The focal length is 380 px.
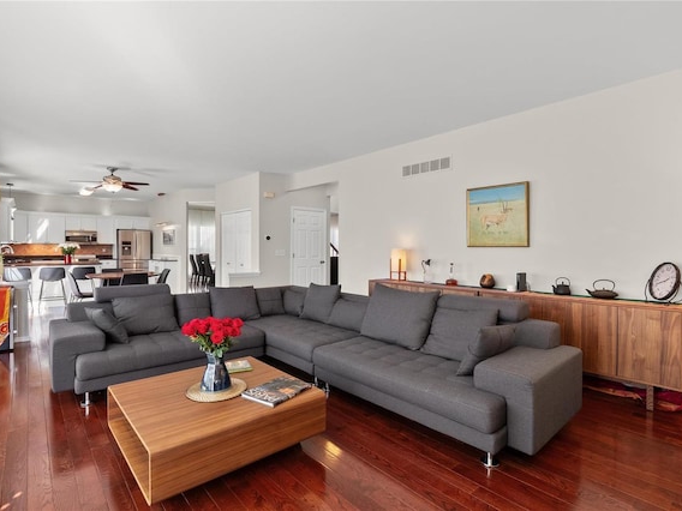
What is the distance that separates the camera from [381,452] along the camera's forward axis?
2405 mm

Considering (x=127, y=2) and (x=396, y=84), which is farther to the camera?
(x=396, y=84)

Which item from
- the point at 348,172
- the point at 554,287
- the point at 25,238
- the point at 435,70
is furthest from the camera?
the point at 25,238

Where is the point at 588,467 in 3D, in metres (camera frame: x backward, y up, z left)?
(-2.28, -1.25, -1.46)

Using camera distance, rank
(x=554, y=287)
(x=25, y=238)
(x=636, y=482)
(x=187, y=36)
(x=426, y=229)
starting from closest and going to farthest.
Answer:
1. (x=636, y=482)
2. (x=187, y=36)
3. (x=554, y=287)
4. (x=426, y=229)
5. (x=25, y=238)

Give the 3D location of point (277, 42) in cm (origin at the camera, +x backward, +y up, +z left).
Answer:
(-272, 152, 45)

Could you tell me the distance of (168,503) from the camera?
6.24 feet

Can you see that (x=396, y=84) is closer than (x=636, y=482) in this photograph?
No

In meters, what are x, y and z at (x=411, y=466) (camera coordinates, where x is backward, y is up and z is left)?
(-2.26, -1.25, -0.41)

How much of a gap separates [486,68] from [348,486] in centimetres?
323

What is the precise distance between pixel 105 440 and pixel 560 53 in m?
4.27

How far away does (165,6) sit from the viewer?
227 cm

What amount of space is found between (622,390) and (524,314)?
1.29 meters

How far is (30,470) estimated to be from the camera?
2129 mm

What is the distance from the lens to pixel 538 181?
4.10 metres

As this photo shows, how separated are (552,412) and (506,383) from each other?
1.34 ft

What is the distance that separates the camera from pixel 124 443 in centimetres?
217

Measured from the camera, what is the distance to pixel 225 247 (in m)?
8.39

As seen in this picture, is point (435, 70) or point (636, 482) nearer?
point (636, 482)

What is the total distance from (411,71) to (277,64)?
1106mm

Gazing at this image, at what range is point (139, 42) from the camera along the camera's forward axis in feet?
8.73

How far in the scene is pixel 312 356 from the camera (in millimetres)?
3366

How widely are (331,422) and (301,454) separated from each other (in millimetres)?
472
